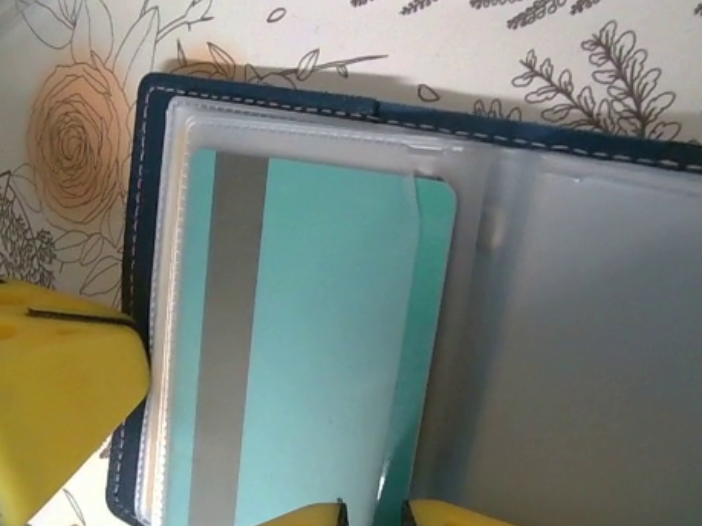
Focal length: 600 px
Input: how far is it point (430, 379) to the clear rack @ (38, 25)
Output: I can't answer that: there isn't a clear rack in the photo.
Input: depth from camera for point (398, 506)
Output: roughly 9.3cm
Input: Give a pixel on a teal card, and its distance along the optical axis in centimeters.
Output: (318, 331), 9.8cm
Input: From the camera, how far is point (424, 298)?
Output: roughly 9.0cm
